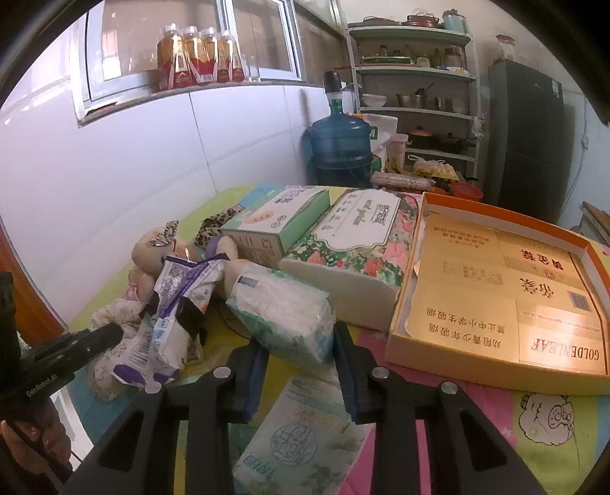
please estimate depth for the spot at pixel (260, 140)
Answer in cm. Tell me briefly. From the lens, the spot at pixel (260, 140) is about 63.5 cm away.
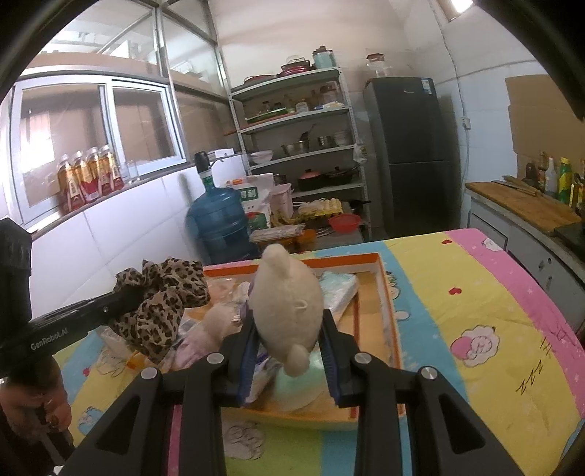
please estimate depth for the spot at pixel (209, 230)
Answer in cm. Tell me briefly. From the lens, the spot at pixel (209, 230) is about 105.1 cm away.
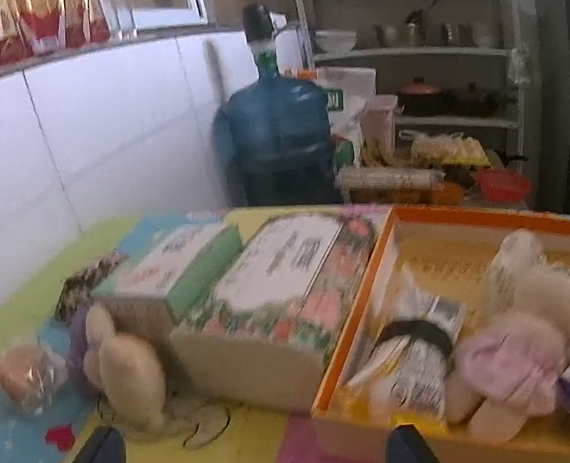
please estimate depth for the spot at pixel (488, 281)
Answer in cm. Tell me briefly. From the lens, the spot at pixel (488, 281) is about 24.7 cm away.
